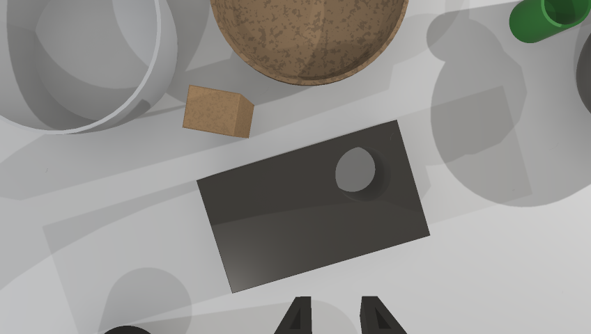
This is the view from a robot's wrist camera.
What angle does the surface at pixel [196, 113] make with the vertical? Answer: 90°
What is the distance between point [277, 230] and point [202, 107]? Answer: 9.4 cm
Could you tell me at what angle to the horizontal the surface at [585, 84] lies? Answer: 74°
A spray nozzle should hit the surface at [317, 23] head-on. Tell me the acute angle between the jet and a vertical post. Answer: 0°
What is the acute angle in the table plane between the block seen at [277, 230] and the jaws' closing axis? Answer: 16°
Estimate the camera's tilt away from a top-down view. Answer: 3°
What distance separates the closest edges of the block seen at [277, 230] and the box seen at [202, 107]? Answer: 2.0 cm
